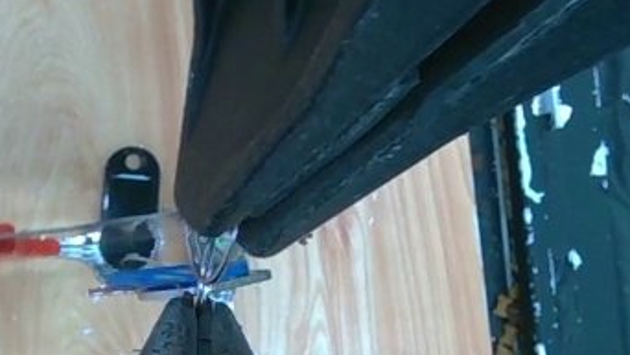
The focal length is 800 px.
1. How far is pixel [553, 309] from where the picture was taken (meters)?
0.355 m
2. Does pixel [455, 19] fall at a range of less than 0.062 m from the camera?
no
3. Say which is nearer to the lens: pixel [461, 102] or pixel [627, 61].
pixel [461, 102]
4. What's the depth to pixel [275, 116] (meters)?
0.095 m
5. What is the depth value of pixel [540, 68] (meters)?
0.089 m
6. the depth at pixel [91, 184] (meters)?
0.303 m
